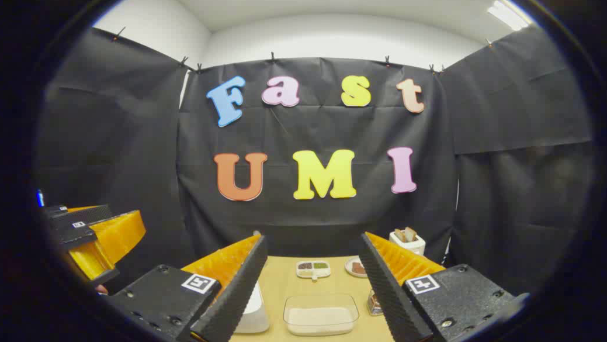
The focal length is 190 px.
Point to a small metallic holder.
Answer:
(373, 303)

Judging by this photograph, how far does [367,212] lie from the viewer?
1035 millimetres

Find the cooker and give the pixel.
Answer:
[256,308]

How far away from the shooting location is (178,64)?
864mm

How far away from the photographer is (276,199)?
1.059 meters

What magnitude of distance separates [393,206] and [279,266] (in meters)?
0.767

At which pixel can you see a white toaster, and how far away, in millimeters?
(407, 241), 747 millimeters

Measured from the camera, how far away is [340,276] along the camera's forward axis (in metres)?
0.728

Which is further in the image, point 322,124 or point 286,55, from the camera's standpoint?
point 286,55

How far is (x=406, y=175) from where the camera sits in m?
1.041

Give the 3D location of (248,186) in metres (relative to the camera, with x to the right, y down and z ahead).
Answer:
(-0.321, 0.102, 1.057)

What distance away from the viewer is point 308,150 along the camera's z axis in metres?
1.097

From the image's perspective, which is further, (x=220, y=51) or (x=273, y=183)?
(x=220, y=51)

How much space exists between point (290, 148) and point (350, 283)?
87.6cm

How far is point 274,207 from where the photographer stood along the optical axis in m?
1.053

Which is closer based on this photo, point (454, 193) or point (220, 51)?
point (454, 193)

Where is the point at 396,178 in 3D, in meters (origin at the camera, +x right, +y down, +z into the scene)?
(0.571, 0.053, 1.044)

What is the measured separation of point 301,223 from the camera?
3.416 feet

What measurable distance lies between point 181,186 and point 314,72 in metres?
1.205

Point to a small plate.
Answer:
(355, 267)

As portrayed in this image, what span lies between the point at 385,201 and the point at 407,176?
9.01 inches
